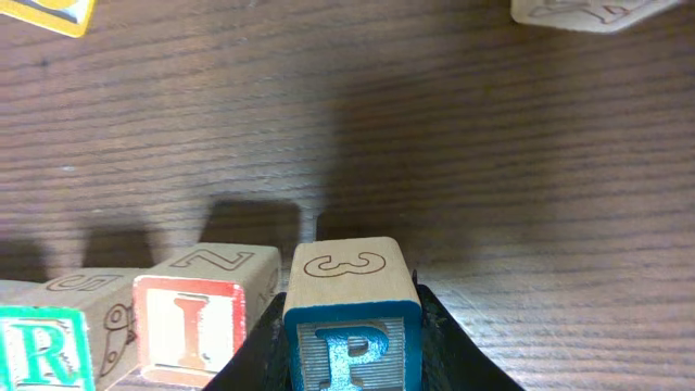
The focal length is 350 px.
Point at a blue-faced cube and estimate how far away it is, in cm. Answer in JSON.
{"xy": [353, 311], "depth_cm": 7.3}
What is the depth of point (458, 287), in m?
0.11
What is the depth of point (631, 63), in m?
0.10
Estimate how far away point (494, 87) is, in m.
0.10
